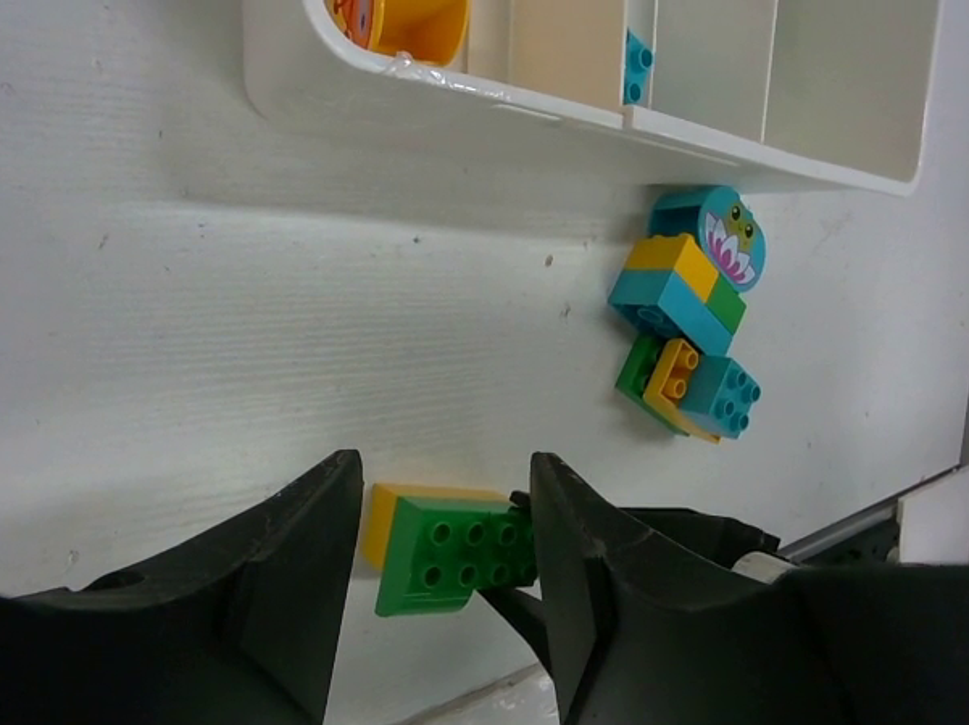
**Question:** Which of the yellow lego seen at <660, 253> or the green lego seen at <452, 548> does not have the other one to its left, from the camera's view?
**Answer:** the green lego

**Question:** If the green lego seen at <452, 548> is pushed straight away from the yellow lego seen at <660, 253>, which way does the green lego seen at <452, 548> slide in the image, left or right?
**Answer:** left

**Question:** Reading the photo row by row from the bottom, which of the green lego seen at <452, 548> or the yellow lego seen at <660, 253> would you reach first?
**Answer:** the green lego

